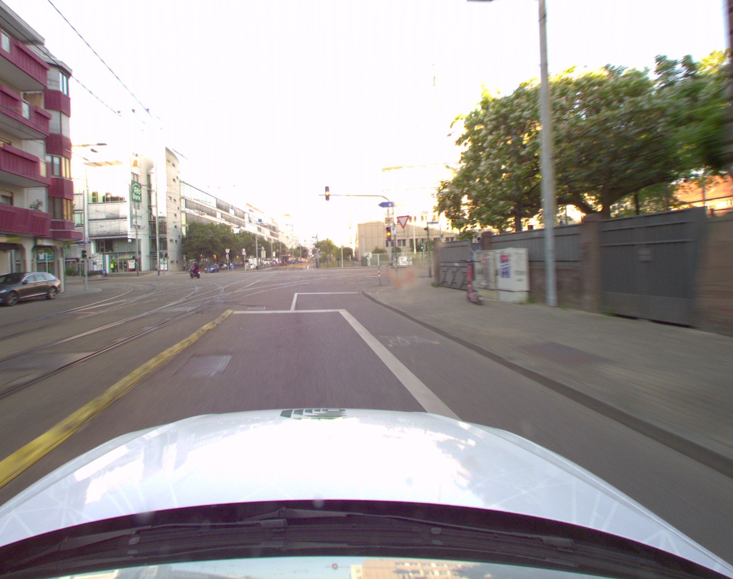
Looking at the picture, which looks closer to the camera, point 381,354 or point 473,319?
point 381,354

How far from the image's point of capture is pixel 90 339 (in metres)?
7.78

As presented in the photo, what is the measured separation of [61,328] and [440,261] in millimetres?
13484

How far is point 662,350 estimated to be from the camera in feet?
19.3

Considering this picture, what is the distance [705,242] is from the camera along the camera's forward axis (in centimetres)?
662

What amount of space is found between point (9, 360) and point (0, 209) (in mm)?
15749

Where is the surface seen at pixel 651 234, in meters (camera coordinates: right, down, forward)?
(4.73, -0.97, 7.53)

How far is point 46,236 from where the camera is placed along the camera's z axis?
19898mm

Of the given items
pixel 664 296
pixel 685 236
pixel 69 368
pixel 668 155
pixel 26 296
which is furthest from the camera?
pixel 26 296

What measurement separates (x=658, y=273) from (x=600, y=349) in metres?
2.27

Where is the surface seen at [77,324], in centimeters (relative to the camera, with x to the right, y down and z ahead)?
(-800, 97, 1004)

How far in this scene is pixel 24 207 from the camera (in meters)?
19.7

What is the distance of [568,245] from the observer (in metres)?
9.64

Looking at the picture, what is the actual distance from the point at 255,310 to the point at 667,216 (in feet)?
33.1

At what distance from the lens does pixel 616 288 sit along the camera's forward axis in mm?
8401

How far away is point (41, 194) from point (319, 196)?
17.0m

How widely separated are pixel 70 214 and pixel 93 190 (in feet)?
188

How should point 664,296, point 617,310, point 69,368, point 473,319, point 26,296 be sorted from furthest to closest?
point 26,296
point 473,319
point 617,310
point 664,296
point 69,368

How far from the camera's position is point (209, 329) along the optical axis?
8.70 metres

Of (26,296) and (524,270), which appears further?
(26,296)

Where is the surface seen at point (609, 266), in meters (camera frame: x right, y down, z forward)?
(4.60, -0.50, 8.53)

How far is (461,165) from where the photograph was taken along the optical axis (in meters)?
20.6
